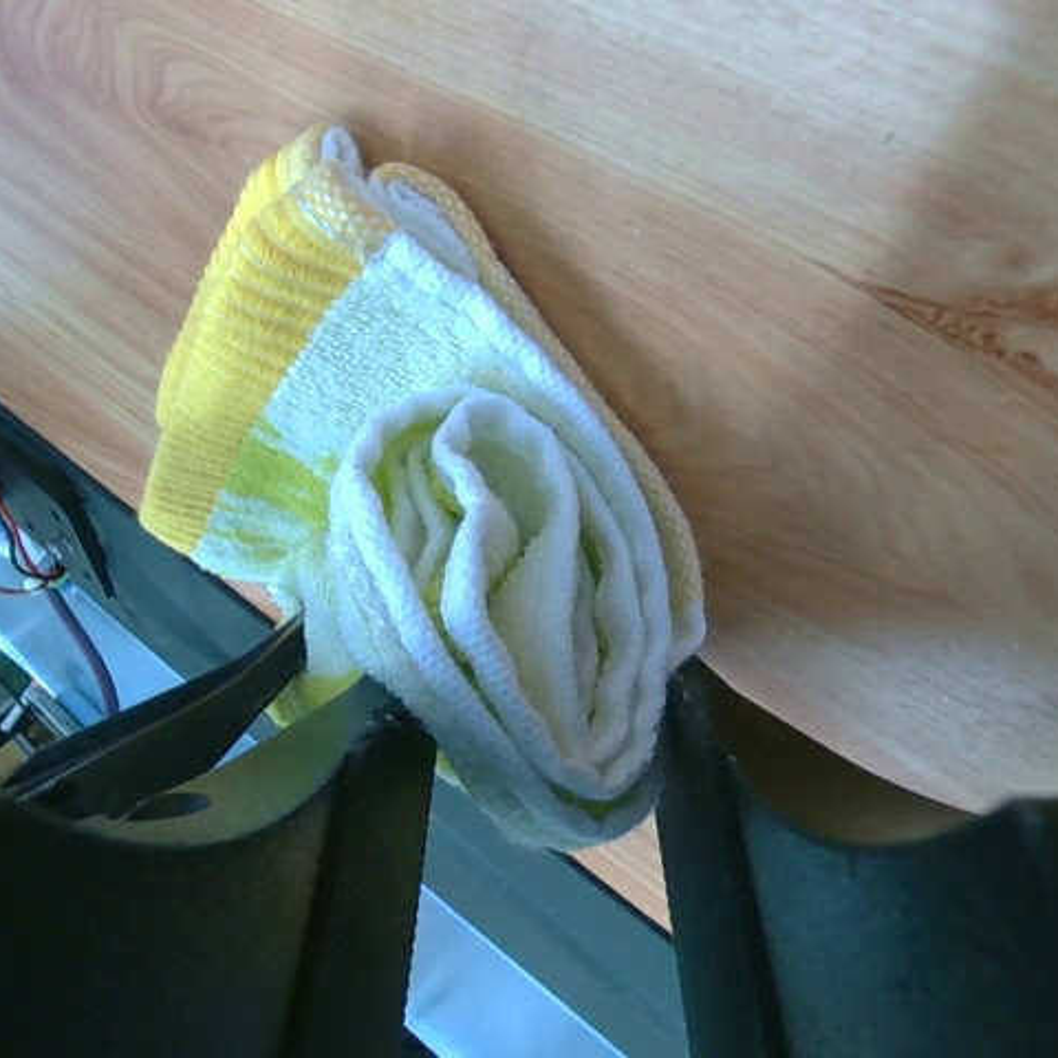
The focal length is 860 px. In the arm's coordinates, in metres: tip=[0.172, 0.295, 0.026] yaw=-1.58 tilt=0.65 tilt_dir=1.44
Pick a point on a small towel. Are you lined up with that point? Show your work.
Small towel: pixel (492, 596)
Where the gripper would land if it went straight down: (585, 598)
Gap right in the image ≈ 0.008 m (as if seen from straight overhead; perspective puts the point's pixel left of the landing spot)
Gap up in the image ≈ 0.038 m
Image right, in the arm's axes = (cos(yaw), sin(yaw)) = (cos(-1.58), sin(-1.58)) = (-0.009, -1.000)
Image up, in the arm's axes = (-sin(yaw), cos(yaw)) = (1.000, -0.009)
Move = gap right × image right + gap up × image up = 0.008 × (-0.009, -1.000) + 0.038 × (1.000, -0.009) = (0.038, -0.008) m
New position = tip + move = (0.172, 0.295) + (0.038, -0.008) = (0.210, 0.287) m
Distance to move = √(0.038² + (-0.008)²) = 0.039 m
Lined up (within 0.02 m)? 0.039 ≥ 0.02, so no
